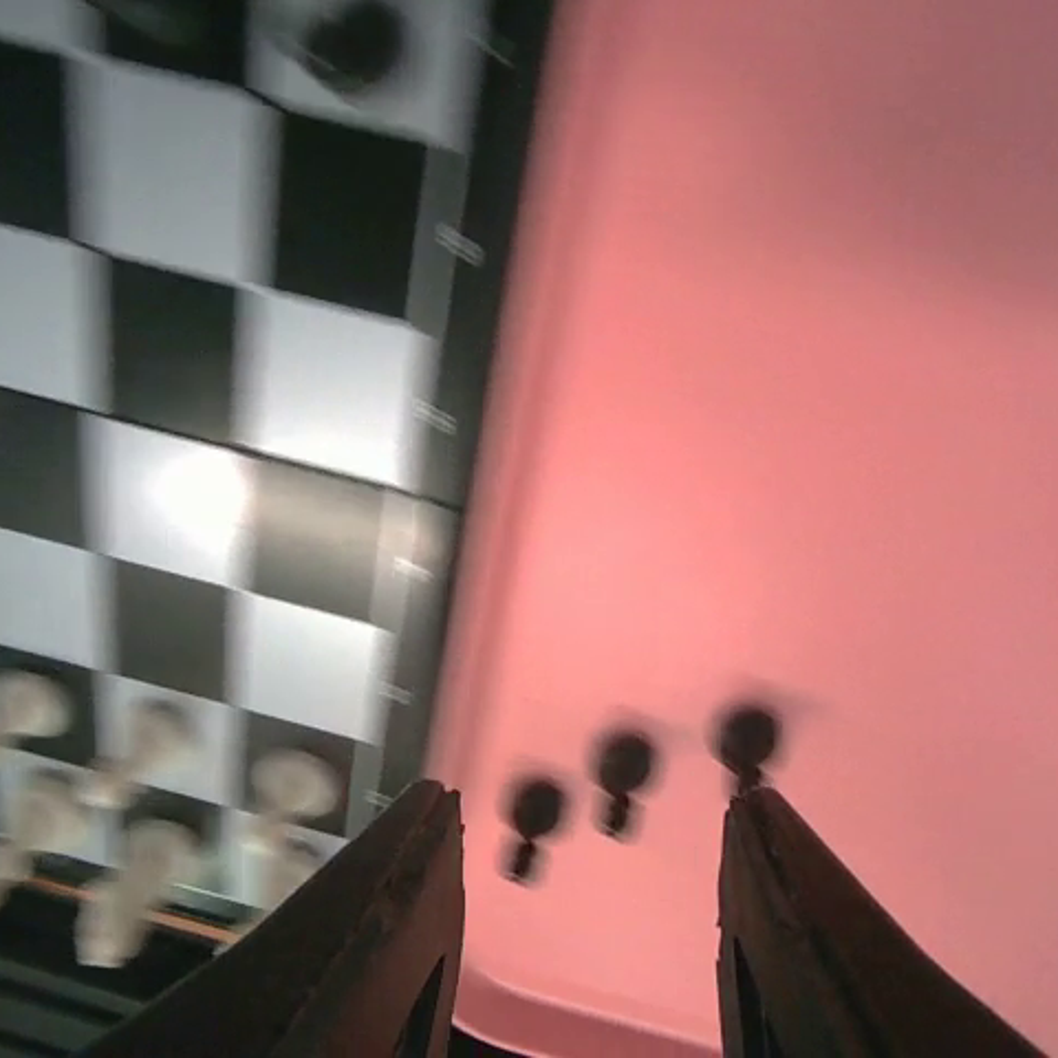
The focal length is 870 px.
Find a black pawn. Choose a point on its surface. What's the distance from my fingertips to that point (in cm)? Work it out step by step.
Where the fingertips would meet: pixel (598, 833), depth ≈ 9.5 cm
Black pawn: pixel (624, 754), depth ≈ 19.9 cm
Forward = object depth - fingertip depth = 19.9 - 9.5 = 10.4 cm
Right of the fingertips ≈ 0.7 cm
Down from the fingertips ≈ 1.8 cm
Straight-line distance = √(forward² + right² + down²) = √(10.4² + 0.7² + 1.8²) = 10.6 cm
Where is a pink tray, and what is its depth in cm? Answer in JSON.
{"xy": [893, 419], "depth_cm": 16.2}
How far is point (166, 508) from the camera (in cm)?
17.7
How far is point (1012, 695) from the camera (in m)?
0.183
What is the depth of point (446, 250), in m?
0.149
